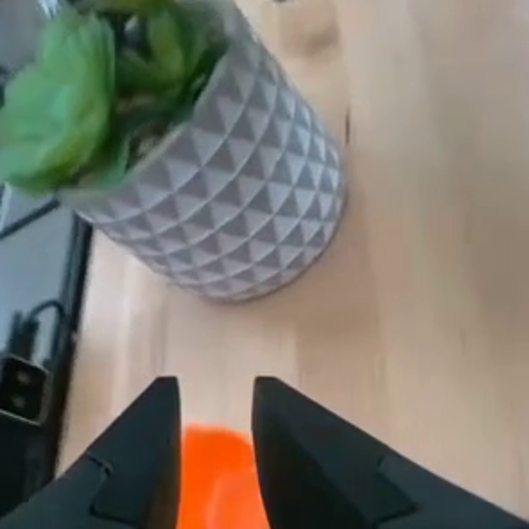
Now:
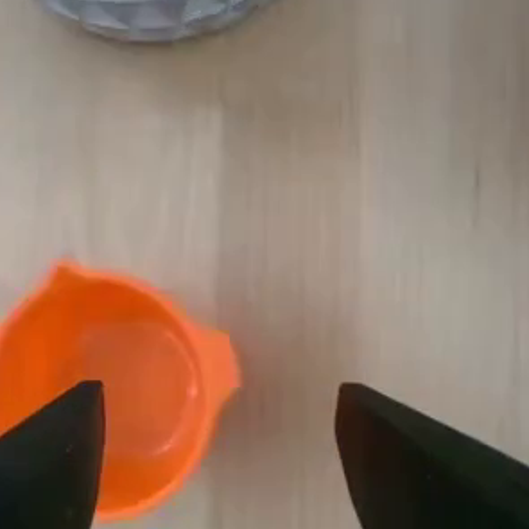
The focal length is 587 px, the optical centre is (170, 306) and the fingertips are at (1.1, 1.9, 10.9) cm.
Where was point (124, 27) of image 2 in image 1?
[228, 293]
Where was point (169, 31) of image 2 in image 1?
[253, 289]
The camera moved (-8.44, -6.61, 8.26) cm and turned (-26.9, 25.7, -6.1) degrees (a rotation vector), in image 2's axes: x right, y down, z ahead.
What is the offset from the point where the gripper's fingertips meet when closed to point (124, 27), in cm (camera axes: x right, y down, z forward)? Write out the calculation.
Match in image 1: (228, 293)
Lens distortion: small
Corrected for the turn = (228, 293) rotated by (26.9, -25.7, 6.1) degrees = (-42, -33)
Disparity in x = -42 - 124 = -166 px
Pixels from centre = -42 - 170 = -212 px
Depth = (focal length * move right - pixels from centre * move ahead) / disparity = (587 * (-8.44) - (-212) * 8.26) / (-166) = (-4954.28 - (-1751.12)) / (-166) = -3203.16 / (-166) = 19.3 cm
Right of the camera = (x - centre x) * depth / focal length = (124 - 170) * 19.3 / 587 = -1.5 cm
Down from the camera = (y - centre y) * depth / focal length = (27 - 306) * 19.3 / 587 = -9.2 cm
From the fingertips = (right, down, depth) - fingertips = (-1.5, -9.2, 19.3) - (1.1, 1.9, 10.9) = (-2.6, -11.1, 8.4) cm
Between the fingers? no
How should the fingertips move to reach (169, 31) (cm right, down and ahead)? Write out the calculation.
Match in image 1: (253, 289)
Lens distortion: small
Corrected for the turn = (253, 289) rotated by (26.9, -25.7, 6.1) degrees = (-10, -30)
Disparity in x = -10 - 169 = -179 px
Pixels from centre = -10 - 170 = -180 px
Depth = (focal length * move right - pixels from centre * move ahead) / disparity = (587 * (-8.44) - (-180) * 8.26) / (-179) = (-4954.28 - (-1486.8)) / (-179) = -3467.48 / (-179) = 19.4 cm
Right of the camera = (x - centre x) * depth / focal length = (169 - 170) * 19.4 / 587 = 0.0 cm
Down from the camera = (y - centre y) * depth / focal length = (31 - 306) * 19.4 / 587 = -9.1 cm
From the fingertips = (right, down, depth) - fingertips = (0.0, -9.1, 19.4) - (1.1, 1.9, 10.9) = (-1.1, -11.0, 8.5) cm
Between the fingers? no
